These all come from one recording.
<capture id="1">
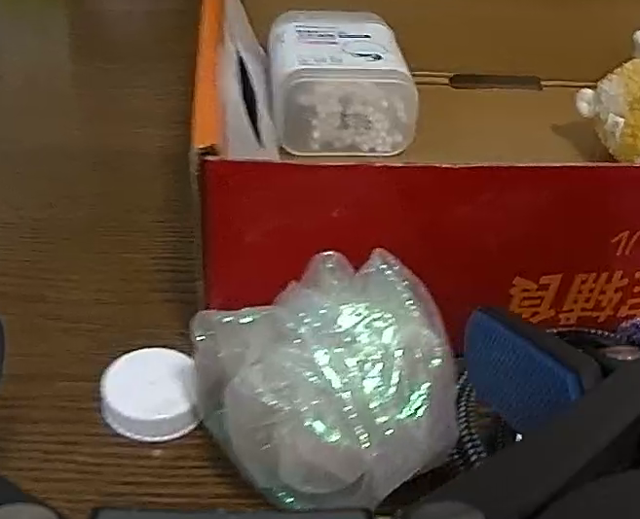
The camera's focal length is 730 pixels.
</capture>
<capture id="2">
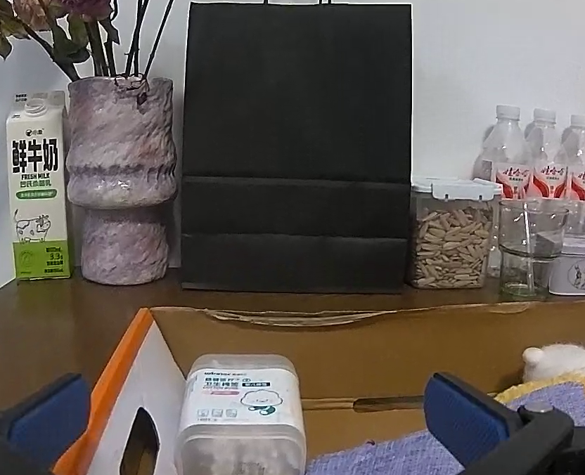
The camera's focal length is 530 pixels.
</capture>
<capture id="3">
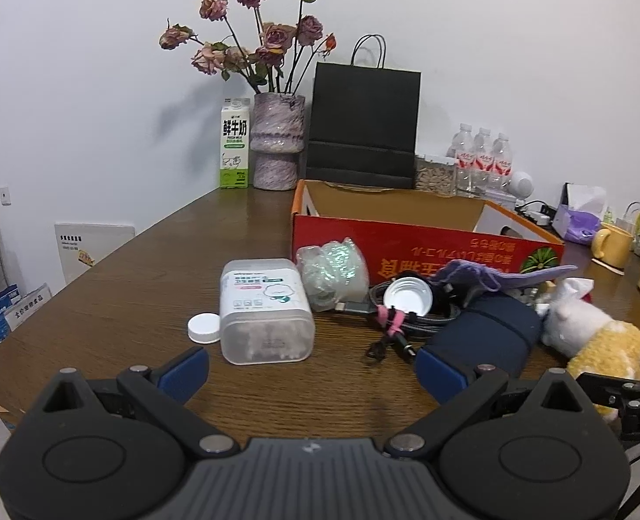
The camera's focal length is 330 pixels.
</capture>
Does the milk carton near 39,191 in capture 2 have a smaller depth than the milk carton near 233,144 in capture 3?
Yes.
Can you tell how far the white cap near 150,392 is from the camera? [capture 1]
19.6 cm.
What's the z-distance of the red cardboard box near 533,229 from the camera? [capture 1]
19.4 cm.
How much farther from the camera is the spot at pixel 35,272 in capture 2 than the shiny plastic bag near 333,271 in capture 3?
33.6 cm.
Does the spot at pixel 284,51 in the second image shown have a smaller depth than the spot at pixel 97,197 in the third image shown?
Yes.
